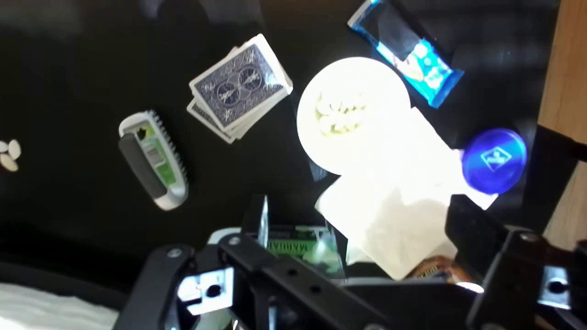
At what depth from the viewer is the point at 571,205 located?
1250 mm

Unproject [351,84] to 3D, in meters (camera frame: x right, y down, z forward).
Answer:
(0.062, -0.093, 0.376)

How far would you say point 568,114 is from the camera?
112.9 cm

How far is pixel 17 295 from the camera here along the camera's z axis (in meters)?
0.378

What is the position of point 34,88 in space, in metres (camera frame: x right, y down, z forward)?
(-0.277, -0.084, 0.357)

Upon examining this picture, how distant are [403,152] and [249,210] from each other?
0.318 meters

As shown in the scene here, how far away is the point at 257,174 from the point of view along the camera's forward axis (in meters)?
0.413

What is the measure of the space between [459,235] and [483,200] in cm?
35.0

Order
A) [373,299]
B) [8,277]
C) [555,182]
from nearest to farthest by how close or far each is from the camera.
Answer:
[373,299]
[8,277]
[555,182]

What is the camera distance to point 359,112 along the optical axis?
0.388 m

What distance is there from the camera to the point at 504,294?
81 millimetres

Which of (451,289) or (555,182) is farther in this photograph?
(555,182)

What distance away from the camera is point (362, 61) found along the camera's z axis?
370 mm

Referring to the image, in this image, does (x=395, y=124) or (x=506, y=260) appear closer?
(x=506, y=260)

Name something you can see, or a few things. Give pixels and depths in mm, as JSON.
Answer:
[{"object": "dark table", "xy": [243, 170], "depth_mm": 409}]

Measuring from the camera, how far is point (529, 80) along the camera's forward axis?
40.7 centimetres

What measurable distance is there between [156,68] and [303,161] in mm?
195

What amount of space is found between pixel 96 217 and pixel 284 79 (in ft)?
0.927
